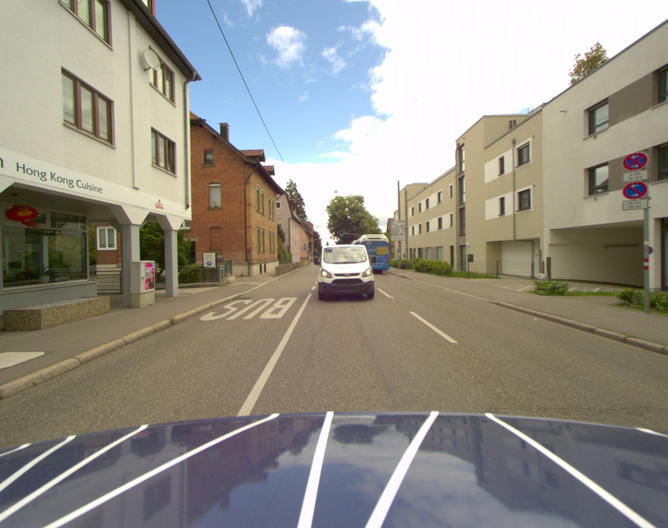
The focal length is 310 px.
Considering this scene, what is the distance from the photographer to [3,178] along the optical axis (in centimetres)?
571

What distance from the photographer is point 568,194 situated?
15593 mm

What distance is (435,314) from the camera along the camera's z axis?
28.7 ft

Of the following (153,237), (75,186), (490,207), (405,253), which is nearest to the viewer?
(75,186)

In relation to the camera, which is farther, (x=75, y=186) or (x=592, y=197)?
(x=592, y=197)

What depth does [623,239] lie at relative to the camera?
16.7 m

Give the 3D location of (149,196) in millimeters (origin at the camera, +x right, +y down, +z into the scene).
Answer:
(-6185, -2244, 10234)

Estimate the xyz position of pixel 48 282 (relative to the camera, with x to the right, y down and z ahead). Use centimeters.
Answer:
(-902, 57, 970)

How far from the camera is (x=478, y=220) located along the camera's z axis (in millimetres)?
25544

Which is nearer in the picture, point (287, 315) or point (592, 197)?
point (287, 315)

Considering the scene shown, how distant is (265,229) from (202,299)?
16.0 m

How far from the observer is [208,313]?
9701 mm

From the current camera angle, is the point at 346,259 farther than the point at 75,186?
Yes

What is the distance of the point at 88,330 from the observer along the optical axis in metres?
7.10

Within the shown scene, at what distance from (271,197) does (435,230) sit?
62.2 feet

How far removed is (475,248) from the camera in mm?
26022

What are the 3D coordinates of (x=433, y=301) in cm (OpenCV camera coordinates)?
(356, 134, 1115)

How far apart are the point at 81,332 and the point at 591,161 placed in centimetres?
1988

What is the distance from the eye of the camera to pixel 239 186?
2302 cm

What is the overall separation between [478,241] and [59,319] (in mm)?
26168

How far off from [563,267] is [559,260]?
1.39 ft

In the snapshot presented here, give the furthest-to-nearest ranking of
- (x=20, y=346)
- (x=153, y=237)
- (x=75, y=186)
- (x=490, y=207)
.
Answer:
(x=490, y=207) → (x=153, y=237) → (x=75, y=186) → (x=20, y=346)

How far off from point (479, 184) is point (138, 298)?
81.7 ft
